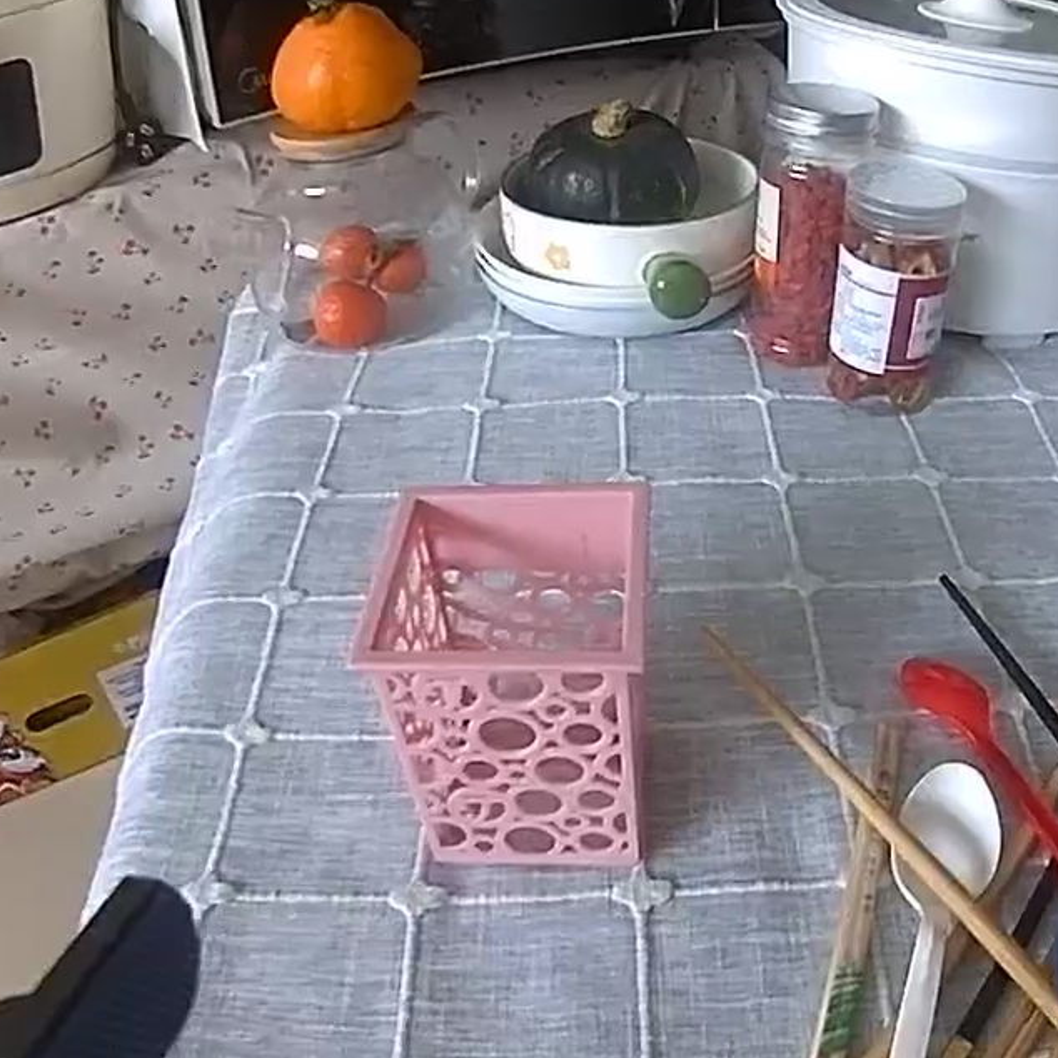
If we cropped this photo down to only its right half, would the part of the white pot at pixel column 1023, row 95 still be in it?
A: no
B: yes
B
Which side edge of the image, left or right, would the white pot at pixel column 1023, row 95 reach if pushed sideways along the longest route out?
A: left
B: right
A
